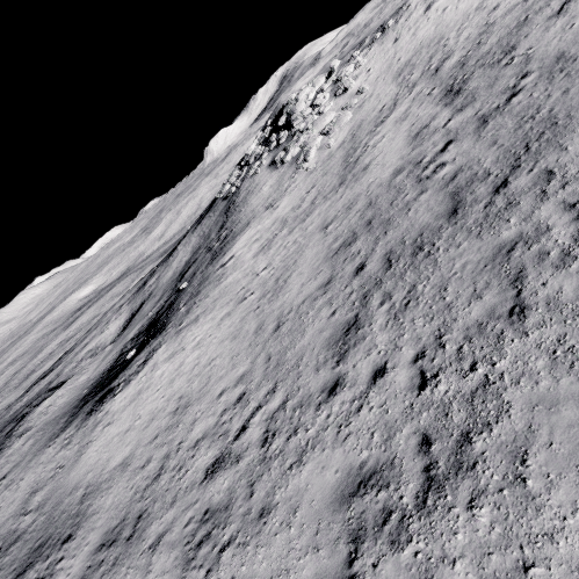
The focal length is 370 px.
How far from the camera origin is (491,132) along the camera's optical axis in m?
12.0

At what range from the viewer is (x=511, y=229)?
8.89 metres

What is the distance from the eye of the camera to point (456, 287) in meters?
8.72

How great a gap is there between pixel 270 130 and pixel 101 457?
26337mm

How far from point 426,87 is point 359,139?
342 cm

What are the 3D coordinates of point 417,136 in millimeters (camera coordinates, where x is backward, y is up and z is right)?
(-15038, 5893, 4855)

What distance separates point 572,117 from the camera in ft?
33.2

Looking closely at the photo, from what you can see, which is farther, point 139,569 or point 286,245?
point 286,245

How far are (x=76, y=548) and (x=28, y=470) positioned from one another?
8726 millimetres

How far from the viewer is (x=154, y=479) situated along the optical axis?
1073 cm

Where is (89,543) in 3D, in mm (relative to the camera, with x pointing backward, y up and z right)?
(-10284, -7534, -5933)

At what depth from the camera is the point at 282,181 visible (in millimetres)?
22761

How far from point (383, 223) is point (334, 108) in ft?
44.8

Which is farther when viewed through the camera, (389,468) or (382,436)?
(382,436)

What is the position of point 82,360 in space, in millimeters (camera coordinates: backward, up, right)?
(-32185, -6454, -18864)

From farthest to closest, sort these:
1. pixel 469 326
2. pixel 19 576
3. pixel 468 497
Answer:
1. pixel 19 576
2. pixel 469 326
3. pixel 468 497

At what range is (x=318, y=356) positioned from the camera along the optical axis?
1012 cm

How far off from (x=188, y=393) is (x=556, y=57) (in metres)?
16.1

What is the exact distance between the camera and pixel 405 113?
16945 millimetres

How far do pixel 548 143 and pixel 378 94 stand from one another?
40.3 feet

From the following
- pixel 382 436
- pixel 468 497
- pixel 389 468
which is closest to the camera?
pixel 468 497

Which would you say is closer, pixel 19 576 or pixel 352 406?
pixel 352 406

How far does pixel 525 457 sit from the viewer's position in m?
5.61
